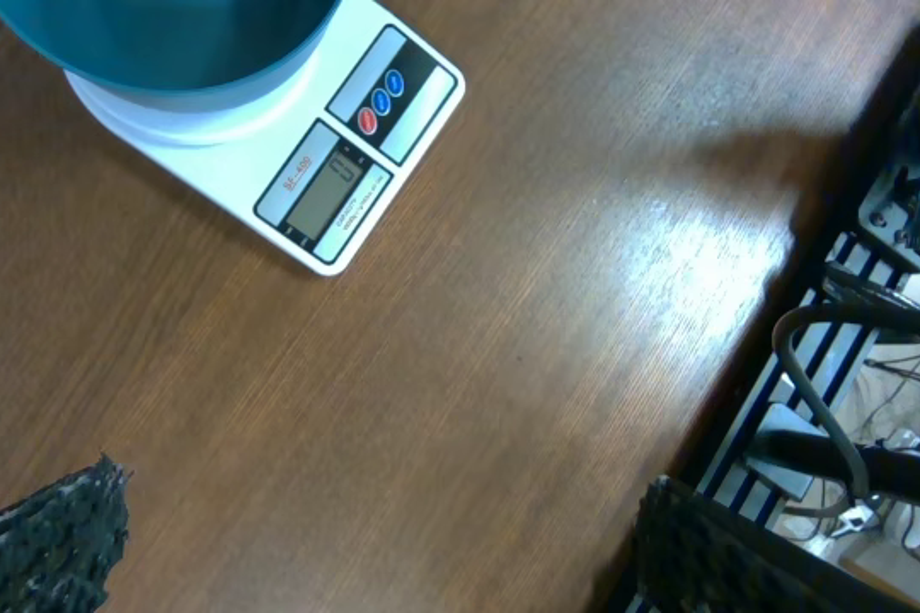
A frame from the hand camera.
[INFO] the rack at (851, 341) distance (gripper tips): 41.6 cm
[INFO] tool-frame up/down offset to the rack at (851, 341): 11.2 cm down
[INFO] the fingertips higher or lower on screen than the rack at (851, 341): lower
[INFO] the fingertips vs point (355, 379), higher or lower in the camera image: lower
